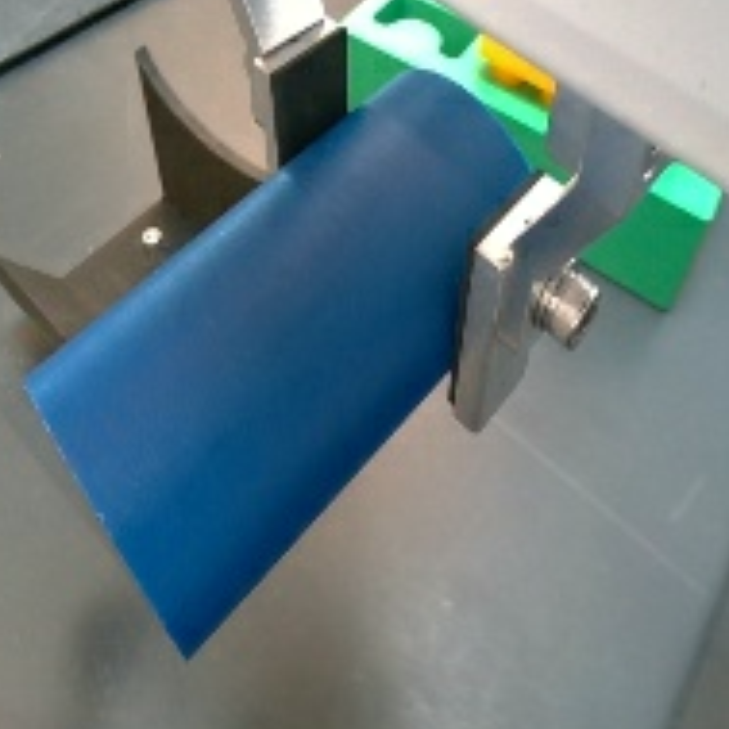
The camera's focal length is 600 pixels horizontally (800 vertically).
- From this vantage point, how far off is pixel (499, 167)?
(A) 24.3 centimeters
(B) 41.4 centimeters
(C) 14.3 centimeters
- (C)
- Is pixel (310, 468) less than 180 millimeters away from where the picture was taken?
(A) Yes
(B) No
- (A)
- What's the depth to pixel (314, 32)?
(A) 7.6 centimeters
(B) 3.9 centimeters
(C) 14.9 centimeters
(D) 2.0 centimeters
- (C)
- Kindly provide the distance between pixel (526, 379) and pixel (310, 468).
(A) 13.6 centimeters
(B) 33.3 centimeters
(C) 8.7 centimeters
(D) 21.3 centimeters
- (D)
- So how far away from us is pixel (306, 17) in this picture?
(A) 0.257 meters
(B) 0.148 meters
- (B)
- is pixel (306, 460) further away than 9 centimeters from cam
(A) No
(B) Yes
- (B)
